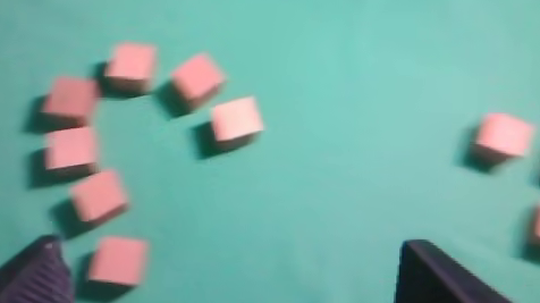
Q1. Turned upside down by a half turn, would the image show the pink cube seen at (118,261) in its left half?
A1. No

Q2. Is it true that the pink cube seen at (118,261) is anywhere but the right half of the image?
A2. Yes

